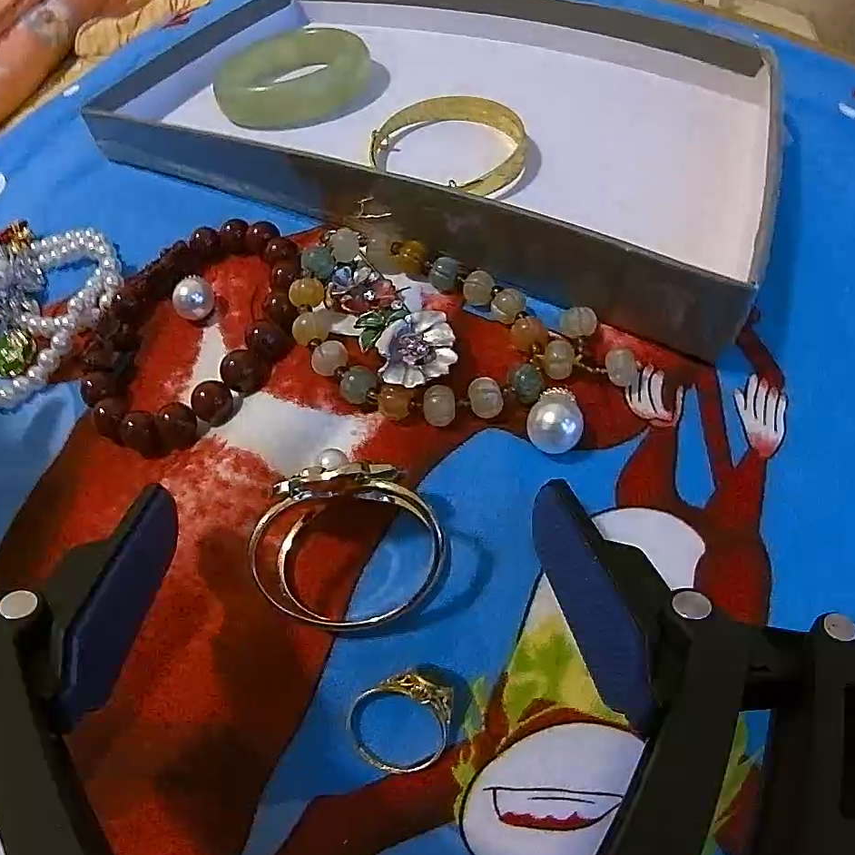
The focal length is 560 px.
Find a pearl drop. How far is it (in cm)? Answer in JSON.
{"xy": [556, 423], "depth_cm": 12.3}
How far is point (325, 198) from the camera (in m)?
0.181
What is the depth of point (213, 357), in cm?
16.7
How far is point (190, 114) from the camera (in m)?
0.269
